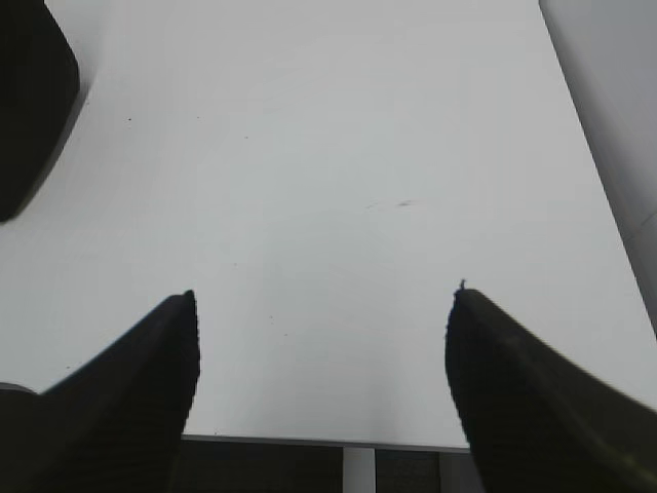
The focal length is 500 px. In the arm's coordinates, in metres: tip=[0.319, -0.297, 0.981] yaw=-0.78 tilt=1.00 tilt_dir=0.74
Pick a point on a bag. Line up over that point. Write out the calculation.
Bag: at (31, 92)
Spot straight below the gripper: (288, 465)
Gap right in the image ≈ -0.192 m
Gap up in the image ≈ 0.237 m
Image right, in the arm's axes = (cos(yaw), sin(yaw)) = (cos(-0.78), sin(-0.78)) = (0.711, -0.703)
Image up, in the arm's axes = (-sin(yaw), cos(yaw)) = (0.703, 0.711)
Move = gap right · image right + gap up · image up = -0.192 · (0.711, -0.703) + 0.237 · (0.703, 0.711) = (0.030, 0.303) m
Target = tip + move = (0.319, -0.297) + (0.030, 0.303) = (0.349, 0.006) m
Length of the move = √(0.030² + 0.303²) = 0.304 m
Lined up before moving (within 0.02 m)? 0.304 ≥ 0.02, so no
